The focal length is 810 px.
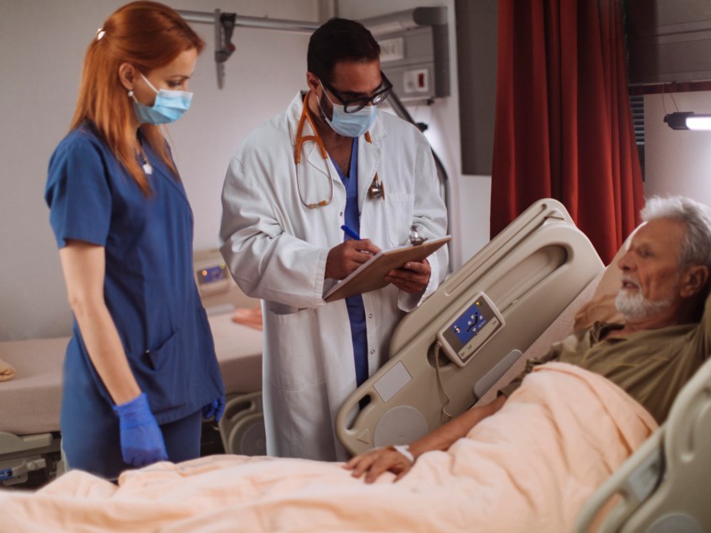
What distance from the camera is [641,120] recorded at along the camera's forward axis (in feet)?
8.80

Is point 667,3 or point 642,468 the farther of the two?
point 667,3

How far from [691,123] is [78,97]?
63.5 inches

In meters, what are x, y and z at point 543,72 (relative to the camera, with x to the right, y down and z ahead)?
(0.59, -0.61, 2.55)

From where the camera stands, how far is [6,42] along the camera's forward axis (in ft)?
9.90

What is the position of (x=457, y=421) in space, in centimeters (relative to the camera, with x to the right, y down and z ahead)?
(24, 37, 193)

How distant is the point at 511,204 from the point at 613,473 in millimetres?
1226

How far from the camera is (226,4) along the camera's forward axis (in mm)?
3689

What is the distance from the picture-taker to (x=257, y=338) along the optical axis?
10.5 feet

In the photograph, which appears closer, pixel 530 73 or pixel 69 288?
pixel 69 288

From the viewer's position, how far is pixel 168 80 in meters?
1.80

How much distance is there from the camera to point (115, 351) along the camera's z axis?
179cm

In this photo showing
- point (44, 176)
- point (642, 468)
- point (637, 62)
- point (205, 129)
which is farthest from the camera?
point (205, 129)

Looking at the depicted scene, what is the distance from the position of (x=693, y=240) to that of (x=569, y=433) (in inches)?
23.1

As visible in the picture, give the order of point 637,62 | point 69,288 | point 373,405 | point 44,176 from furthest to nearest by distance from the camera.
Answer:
1. point 44,176
2. point 637,62
3. point 373,405
4. point 69,288

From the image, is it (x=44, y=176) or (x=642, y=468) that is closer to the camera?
(x=642, y=468)

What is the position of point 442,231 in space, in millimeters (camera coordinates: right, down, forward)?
(255, -102, 2381)

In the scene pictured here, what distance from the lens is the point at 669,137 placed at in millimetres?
2572

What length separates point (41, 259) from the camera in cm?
314

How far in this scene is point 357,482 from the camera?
1662 mm

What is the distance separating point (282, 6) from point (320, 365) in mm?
2247

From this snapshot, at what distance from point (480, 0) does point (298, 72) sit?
108 centimetres

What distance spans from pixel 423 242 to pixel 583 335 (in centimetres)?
48
